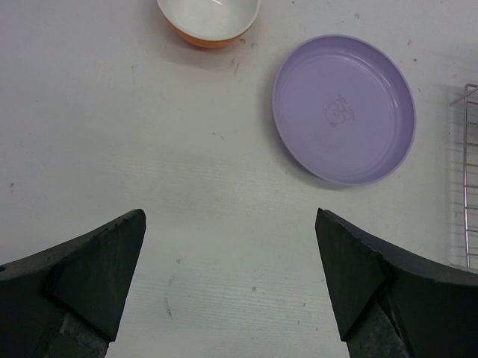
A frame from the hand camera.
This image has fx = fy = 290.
Q1. From the viewpoint of someone looking out from the camera, is the lilac plate at pixel (344, 108) on their right or left?
A1. right

Q2. After the wrist spins the camera 360 degrees about its viewing axis, where does the lilac plate at pixel (344, 108) appear, left or right?
A2. right

